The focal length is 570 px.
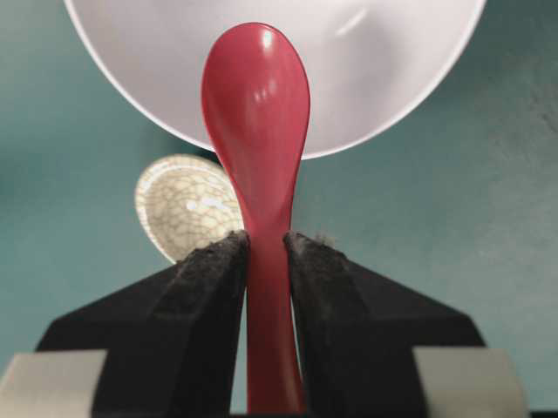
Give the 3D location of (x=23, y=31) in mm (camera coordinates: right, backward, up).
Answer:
(-136, -304, 100)

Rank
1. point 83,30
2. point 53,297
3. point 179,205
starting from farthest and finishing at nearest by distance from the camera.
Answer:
point 53,297 → point 179,205 → point 83,30

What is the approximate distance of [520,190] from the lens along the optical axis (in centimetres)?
30.8

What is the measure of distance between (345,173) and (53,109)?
0.172m

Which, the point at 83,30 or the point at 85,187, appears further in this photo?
the point at 85,187

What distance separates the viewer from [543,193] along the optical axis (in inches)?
12.08

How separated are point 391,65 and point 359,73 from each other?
1.7 centimetres

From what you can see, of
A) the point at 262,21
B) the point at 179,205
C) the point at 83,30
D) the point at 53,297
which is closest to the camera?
the point at 83,30

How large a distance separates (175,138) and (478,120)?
0.541 feet

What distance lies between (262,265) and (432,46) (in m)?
0.126

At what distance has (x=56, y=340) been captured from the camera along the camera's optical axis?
8.1 cm

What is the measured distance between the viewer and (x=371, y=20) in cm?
25.7

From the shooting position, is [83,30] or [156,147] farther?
[156,147]

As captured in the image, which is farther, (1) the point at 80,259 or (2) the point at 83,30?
(1) the point at 80,259

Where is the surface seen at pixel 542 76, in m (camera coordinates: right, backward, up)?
(0.129, -0.274, 0.068)

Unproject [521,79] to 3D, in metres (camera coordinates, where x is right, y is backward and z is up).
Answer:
(0.120, -0.277, 0.067)

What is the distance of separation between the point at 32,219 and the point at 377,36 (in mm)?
254

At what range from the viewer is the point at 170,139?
1.068 feet

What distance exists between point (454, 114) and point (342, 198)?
78 mm

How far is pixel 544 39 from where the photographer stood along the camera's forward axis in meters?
0.266

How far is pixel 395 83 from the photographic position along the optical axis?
9.51 inches

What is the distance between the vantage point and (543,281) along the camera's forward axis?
337 millimetres

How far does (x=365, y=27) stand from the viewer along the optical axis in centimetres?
26.0
